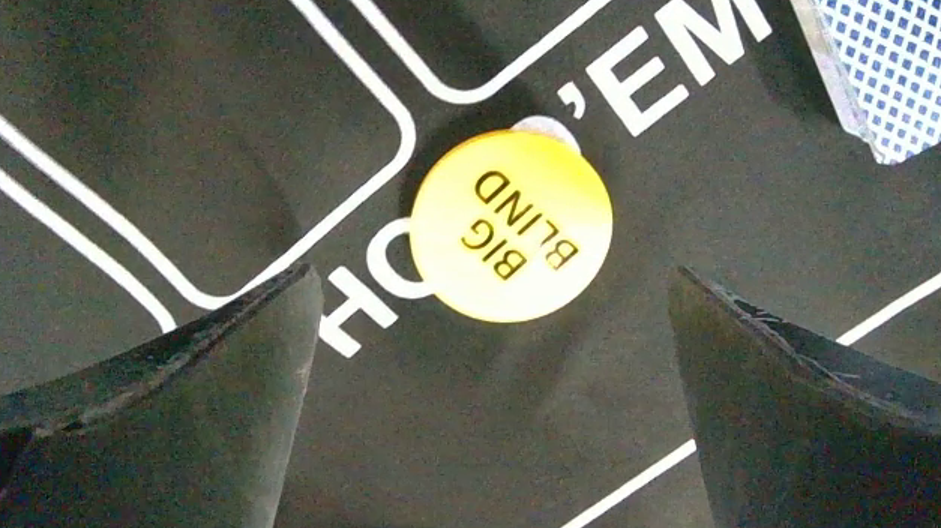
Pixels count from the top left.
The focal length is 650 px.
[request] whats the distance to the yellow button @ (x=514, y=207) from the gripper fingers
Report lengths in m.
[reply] 0.019 metres from the fingertips.
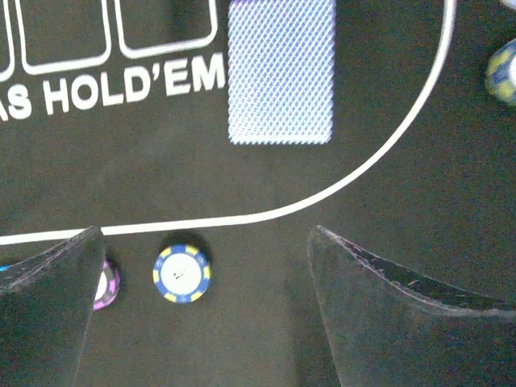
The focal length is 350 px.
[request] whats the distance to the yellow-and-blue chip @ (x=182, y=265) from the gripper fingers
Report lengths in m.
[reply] 0.096 metres from the fingertips.
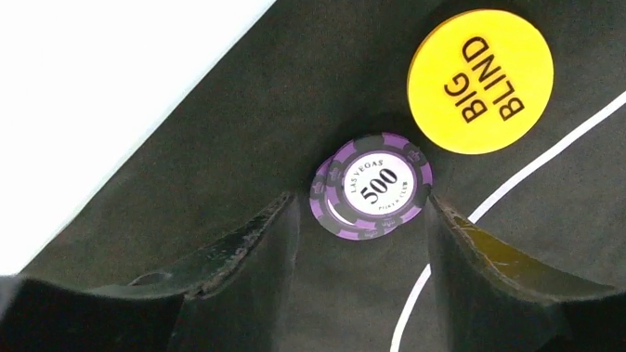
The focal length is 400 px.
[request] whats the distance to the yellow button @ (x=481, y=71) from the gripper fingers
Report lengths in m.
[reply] 0.064 metres from the fingertips.
